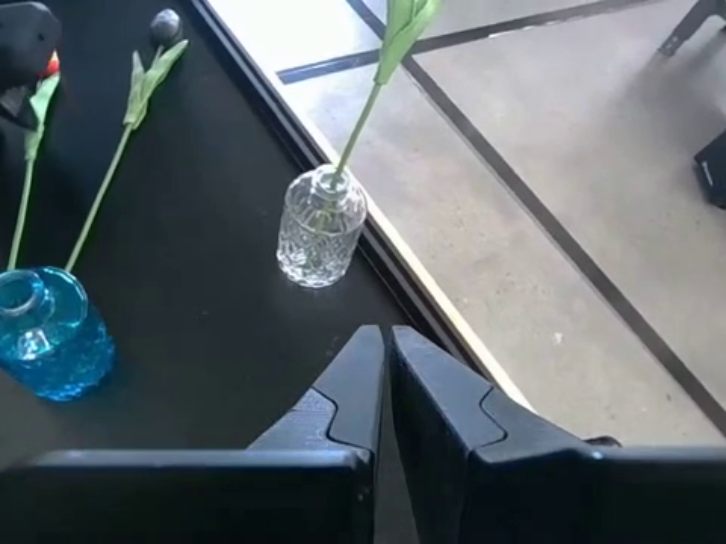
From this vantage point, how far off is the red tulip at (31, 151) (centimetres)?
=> Around 41.9 centimetres.
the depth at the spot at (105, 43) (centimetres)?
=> 51.0 centimetres or so.
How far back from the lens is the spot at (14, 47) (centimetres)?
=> Somewhere near 32.1 centimetres.
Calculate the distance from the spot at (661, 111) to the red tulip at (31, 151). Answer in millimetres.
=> Close to 2458 millimetres.
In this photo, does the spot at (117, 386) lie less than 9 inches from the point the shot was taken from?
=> no
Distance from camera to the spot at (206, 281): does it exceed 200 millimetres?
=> yes
